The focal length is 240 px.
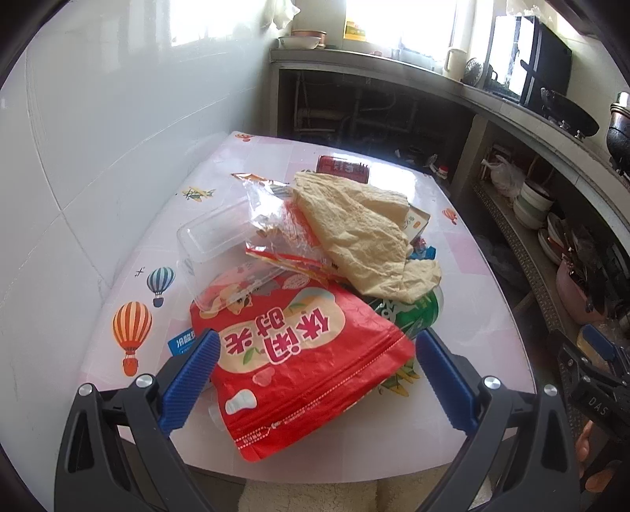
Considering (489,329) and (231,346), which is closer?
(231,346)

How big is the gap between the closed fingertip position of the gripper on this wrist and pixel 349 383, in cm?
4.6

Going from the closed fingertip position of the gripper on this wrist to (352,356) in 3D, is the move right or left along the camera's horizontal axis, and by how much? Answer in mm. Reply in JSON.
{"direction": "right", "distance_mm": 25}

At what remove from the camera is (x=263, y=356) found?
0.159 m

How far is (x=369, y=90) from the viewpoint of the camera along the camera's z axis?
3.692ft

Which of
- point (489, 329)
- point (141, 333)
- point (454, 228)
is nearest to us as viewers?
point (141, 333)

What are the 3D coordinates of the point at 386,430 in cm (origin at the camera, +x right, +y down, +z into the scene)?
(6.6, 15.4, 18.2)

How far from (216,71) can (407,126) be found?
46.63 inches

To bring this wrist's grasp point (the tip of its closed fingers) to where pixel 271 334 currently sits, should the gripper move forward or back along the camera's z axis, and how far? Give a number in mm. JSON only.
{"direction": "forward", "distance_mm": 44}

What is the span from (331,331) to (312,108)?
64.04 inches

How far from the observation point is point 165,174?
39.4cm

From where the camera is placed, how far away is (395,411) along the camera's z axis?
194 mm

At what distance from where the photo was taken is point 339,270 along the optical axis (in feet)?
0.707

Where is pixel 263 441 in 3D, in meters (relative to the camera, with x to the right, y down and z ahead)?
(-0.032, 0.107, 0.116)

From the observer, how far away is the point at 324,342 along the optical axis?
165 millimetres

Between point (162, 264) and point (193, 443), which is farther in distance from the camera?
point (162, 264)

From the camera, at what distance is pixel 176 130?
0.390 m

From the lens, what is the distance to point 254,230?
18.1 cm

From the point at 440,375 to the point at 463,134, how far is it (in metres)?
1.521

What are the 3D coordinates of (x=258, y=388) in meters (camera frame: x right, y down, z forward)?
(-0.037, 0.080, 0.140)

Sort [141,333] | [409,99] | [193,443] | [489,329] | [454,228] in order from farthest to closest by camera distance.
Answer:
[409,99], [454,228], [489,329], [141,333], [193,443]

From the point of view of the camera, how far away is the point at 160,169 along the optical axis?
0.372 m

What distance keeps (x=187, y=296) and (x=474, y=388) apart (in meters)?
0.286

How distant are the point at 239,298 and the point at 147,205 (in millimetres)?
308

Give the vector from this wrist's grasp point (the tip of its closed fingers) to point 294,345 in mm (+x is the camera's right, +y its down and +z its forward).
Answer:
(-15, 22, 34)

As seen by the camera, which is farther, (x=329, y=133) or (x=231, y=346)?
(x=329, y=133)

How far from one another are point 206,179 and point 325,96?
1276 mm
